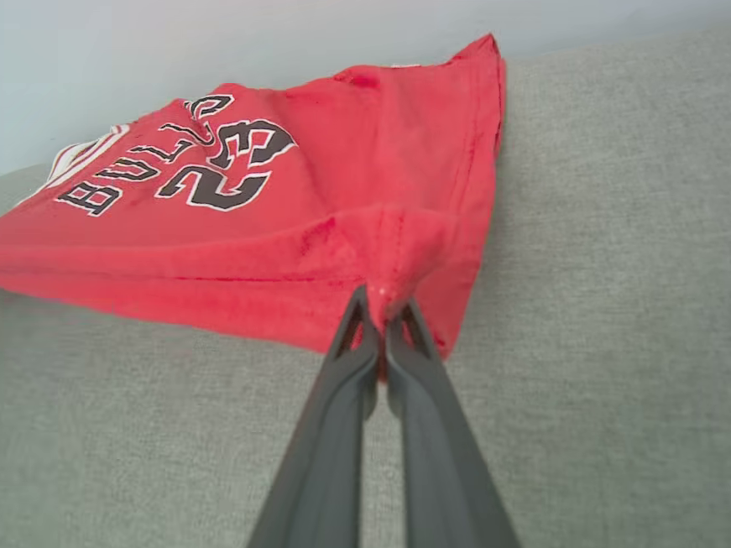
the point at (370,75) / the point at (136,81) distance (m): 0.358
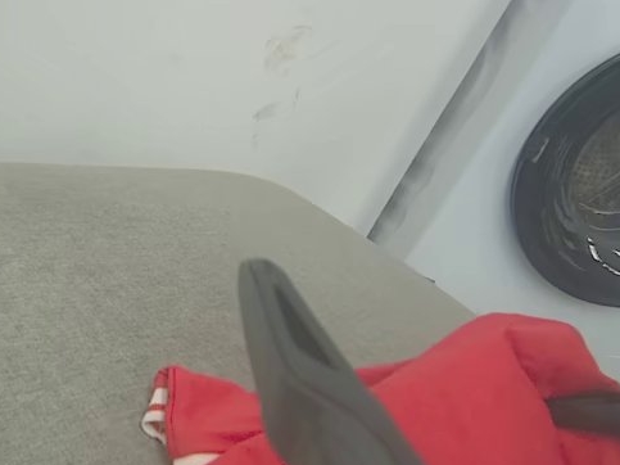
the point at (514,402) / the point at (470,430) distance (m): 0.028
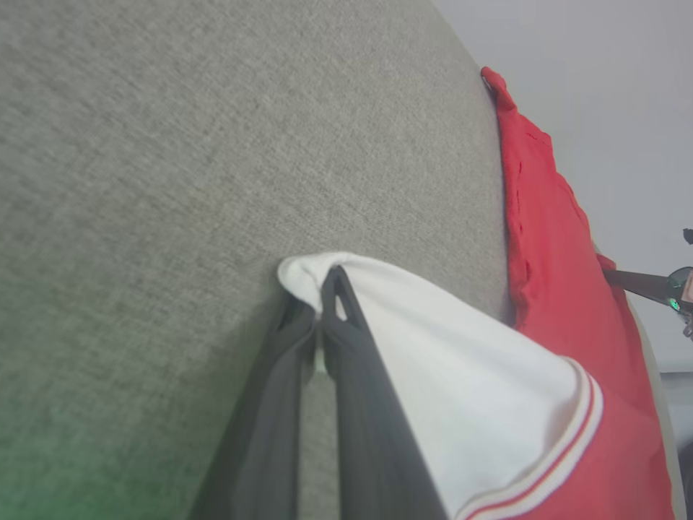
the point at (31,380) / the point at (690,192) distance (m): 0.833
